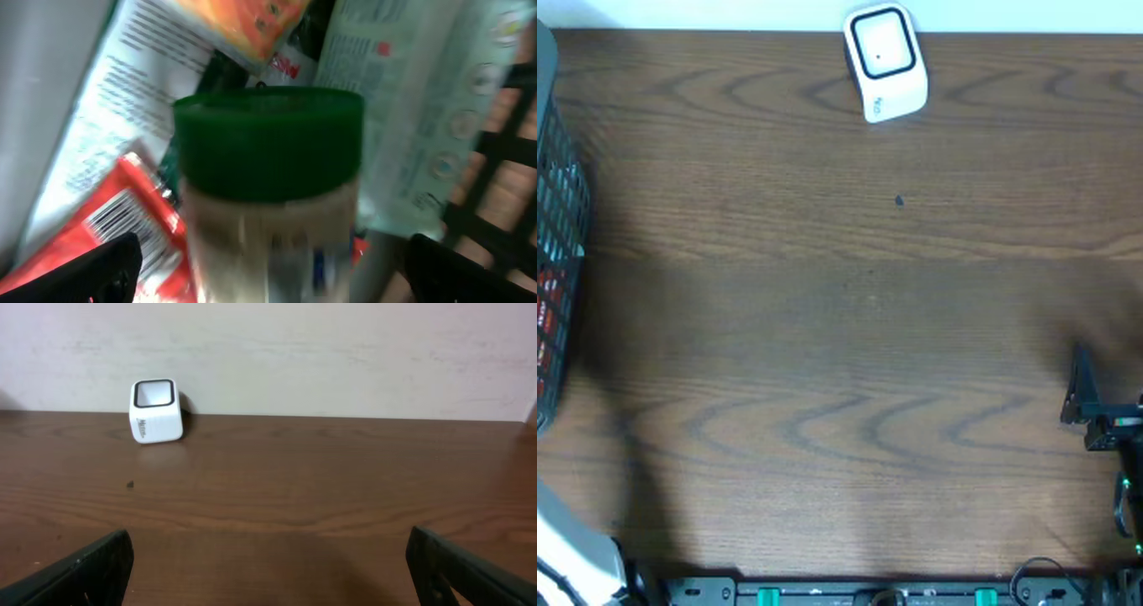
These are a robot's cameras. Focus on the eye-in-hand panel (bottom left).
Query: Robot self-check: advance 20 centimetres in gripper direction; still short of the scanner at (155, 410)?
Result: yep
Query: For the scanner at (155, 410), what's the left/right correction for the gripper? A rough figure will do. Reply in plain English.
Result: Roughly 20 centimetres left.
